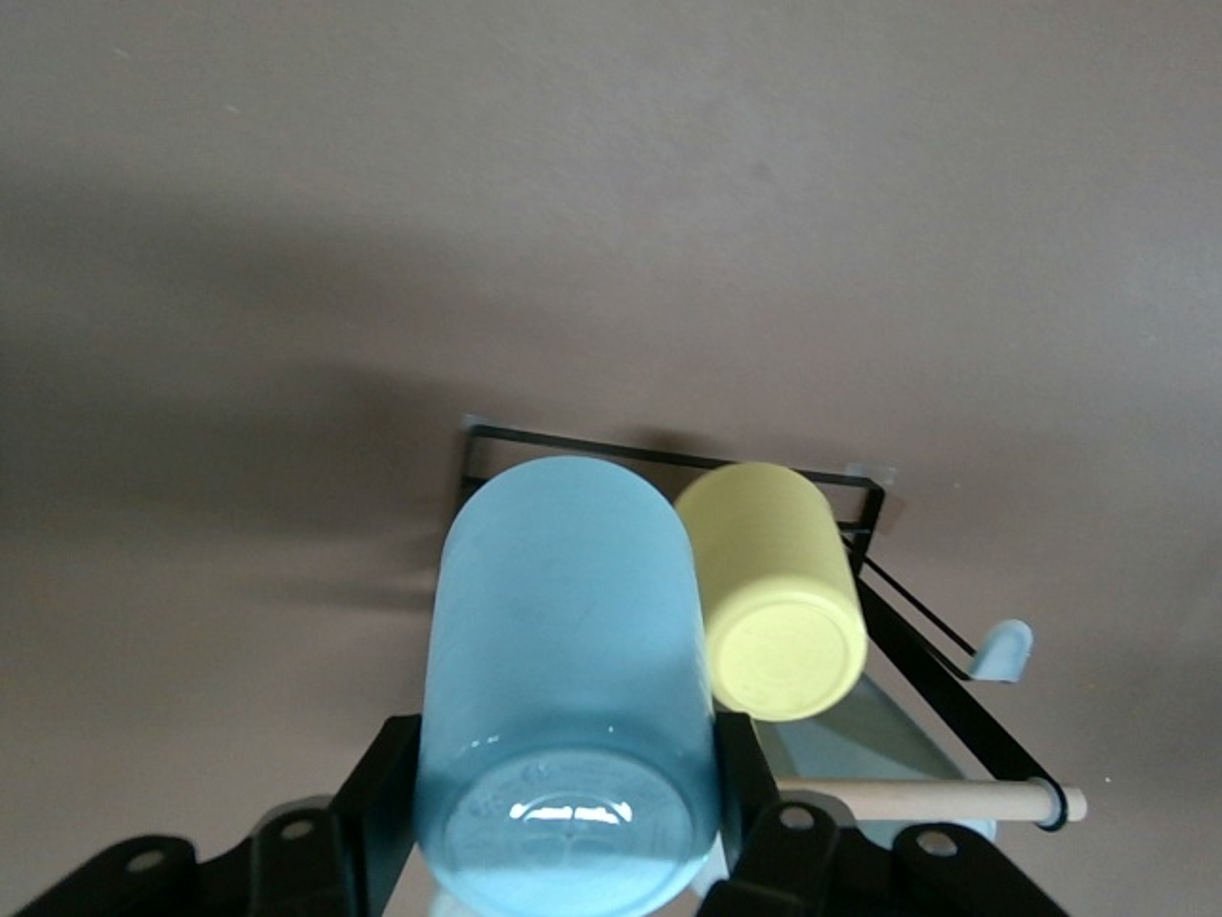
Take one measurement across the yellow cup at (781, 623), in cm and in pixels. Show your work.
Real size ≈ 10.4 cm
Endpoints: (749, 463), (800, 718)
Size in pixels = √((800 − 749)² + (718 − 463)²) = 260 px
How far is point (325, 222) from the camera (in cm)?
31.8
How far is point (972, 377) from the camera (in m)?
0.416
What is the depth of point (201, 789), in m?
0.404
